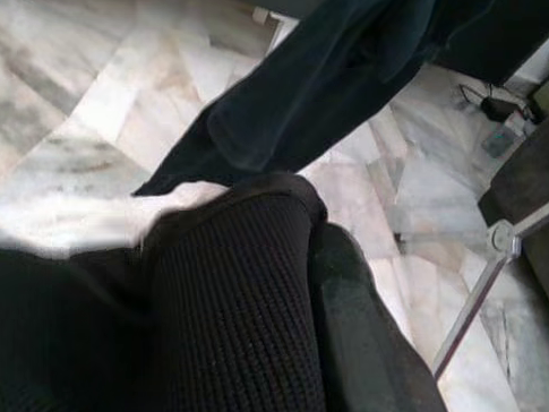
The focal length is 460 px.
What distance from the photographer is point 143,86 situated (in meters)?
1.14

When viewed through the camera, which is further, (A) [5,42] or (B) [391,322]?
(A) [5,42]

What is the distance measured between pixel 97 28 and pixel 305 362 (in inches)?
51.95

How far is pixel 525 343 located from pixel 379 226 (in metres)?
0.44

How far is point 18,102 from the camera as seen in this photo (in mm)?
1002

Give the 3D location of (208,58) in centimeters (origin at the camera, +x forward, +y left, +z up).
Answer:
(126.3, 17.9, 40.4)

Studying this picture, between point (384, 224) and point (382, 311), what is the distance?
1.10 metres

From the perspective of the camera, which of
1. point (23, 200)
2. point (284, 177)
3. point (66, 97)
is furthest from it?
point (66, 97)

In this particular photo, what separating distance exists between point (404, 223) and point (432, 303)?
0.705 ft

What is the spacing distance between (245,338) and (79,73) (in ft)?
3.90

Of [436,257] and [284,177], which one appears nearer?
[284,177]

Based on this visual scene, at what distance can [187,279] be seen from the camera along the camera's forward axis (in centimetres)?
6.7

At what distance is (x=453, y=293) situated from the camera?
43.07 inches

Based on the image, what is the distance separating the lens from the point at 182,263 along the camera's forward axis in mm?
69

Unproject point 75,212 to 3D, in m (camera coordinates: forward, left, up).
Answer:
(0.904, 0.395, -0.012)

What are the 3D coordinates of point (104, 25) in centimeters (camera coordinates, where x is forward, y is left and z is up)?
(121.1, 44.5, 47.4)

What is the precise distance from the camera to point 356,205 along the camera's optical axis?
1.15 m

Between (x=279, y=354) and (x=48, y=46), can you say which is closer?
(x=279, y=354)

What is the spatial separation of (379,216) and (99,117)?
28.00 inches

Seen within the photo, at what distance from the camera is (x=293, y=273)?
6.5 centimetres

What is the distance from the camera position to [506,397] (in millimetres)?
996

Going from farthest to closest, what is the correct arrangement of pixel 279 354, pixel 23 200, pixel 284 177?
pixel 23 200
pixel 284 177
pixel 279 354

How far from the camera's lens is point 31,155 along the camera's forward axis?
941mm
